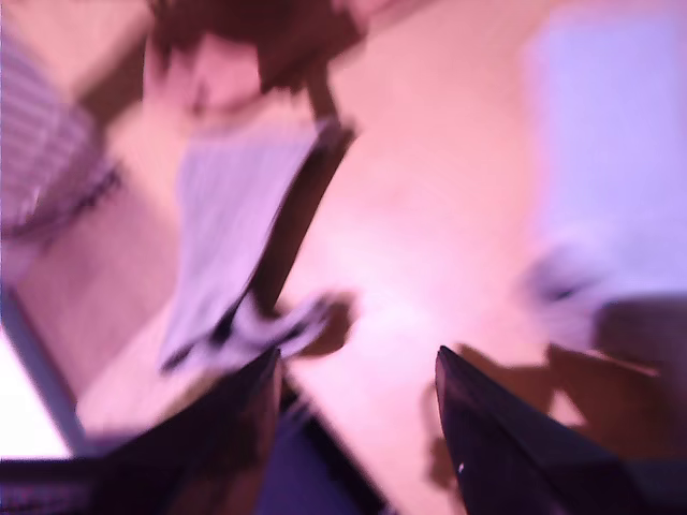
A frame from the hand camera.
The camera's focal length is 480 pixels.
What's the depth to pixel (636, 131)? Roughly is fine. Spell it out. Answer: twenty-three centimetres
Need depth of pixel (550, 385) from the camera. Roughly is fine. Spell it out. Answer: twenty-three centimetres
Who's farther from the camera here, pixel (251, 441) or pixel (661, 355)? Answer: pixel (661, 355)
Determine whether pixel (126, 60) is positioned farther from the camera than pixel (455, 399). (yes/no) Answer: yes
